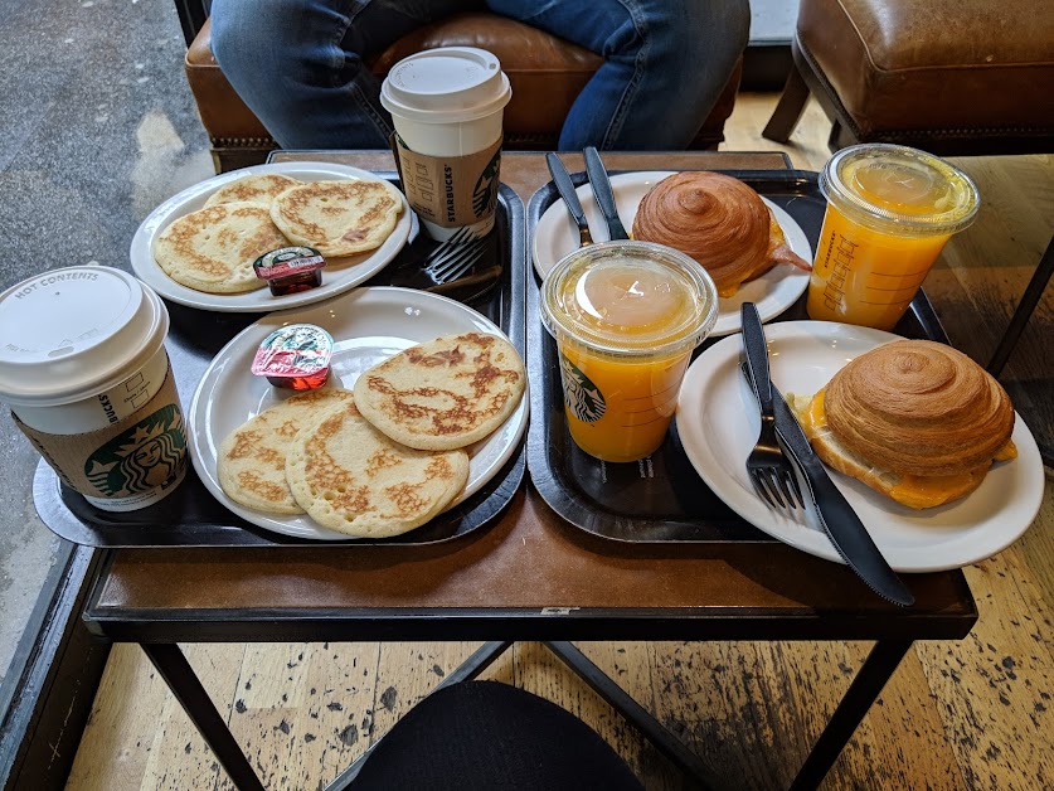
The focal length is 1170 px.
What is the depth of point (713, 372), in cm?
73.2
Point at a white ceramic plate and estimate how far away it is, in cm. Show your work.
Pixel: (885, 520)
Edge pixels: (684, 382), (1019, 535)
Span in the image = sqrt((1019 - 684)**2 + (535 - 382)**2) = 368 px
Real span ~ 21.1 cm
Distance from the camera = focal length * real span / span in the image = 1170 * 21.1 / 368 = 67.1 cm
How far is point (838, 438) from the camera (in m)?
0.68
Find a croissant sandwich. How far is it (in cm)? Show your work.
Pixel: (912, 421)
Edge pixels: (796, 411), (1013, 428)
Span in the image = sqrt((1013 - 796)**2 + (428 - 411)**2) = 218 px
Real span ~ 12.1 cm
Distance from the camera = focal length * real span / span in the image = 1170 * 12.1 / 218 = 64.9 cm
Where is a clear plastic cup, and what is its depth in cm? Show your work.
Pixel: (625, 340)
Edge pixels: (610, 459), (637, 242)
Span in the image = sqrt((637 - 610)**2 + (459 - 242)**2) = 219 px
Real span ~ 12.3 cm
Distance from the camera = focal length * real span / span in the image = 1170 * 12.3 / 219 = 65.7 cm
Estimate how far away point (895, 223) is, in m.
0.71
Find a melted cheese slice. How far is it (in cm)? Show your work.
Pixel: (902, 483)
Edge pixels: (791, 402), (970, 490)
Span in the image = sqrt((970 - 791)**2 + (490 - 402)**2) = 199 px
Real span ~ 11.2 cm
Distance from the camera = focal length * real span / span in the image = 1170 * 11.2 / 199 = 65.8 cm
